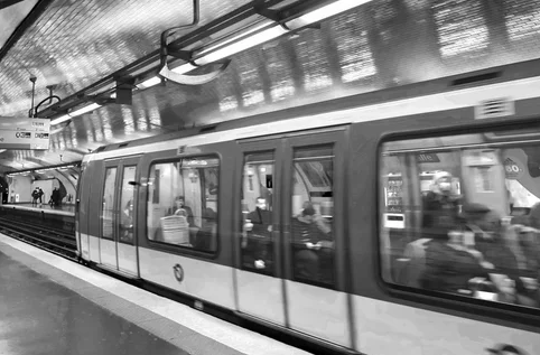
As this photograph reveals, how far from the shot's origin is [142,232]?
6.97 metres

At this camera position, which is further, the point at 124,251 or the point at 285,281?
the point at 124,251

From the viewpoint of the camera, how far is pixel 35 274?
289 inches

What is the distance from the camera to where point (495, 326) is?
2.85m

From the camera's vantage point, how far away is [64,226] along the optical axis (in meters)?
17.4

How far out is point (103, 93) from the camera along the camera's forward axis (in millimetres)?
8608

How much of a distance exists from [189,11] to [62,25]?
2.21 meters

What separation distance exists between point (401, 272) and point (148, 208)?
4.58m

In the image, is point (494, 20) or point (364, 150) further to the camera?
point (494, 20)

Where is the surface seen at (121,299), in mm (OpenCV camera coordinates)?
(-1995, 1642, 5579)

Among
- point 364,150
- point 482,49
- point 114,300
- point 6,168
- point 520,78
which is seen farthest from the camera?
point 6,168

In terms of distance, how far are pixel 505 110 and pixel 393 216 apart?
1156 mm

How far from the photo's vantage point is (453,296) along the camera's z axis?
3.12 meters

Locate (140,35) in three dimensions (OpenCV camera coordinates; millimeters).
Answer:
(-2155, -2362, 7091)

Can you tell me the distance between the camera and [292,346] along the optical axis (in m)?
4.22

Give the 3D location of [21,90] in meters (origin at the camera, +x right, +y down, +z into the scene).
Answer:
(-6.28, -2.21, 10.69)

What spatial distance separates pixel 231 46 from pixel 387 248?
3054 mm

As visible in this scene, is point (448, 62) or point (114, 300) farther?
point (448, 62)

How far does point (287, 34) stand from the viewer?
15.8 feet

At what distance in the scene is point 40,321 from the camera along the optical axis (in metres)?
4.70

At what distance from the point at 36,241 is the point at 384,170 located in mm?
17817

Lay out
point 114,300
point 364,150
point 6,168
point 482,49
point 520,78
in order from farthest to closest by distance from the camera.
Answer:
point 6,168
point 482,49
point 114,300
point 364,150
point 520,78

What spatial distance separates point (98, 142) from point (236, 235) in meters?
17.1
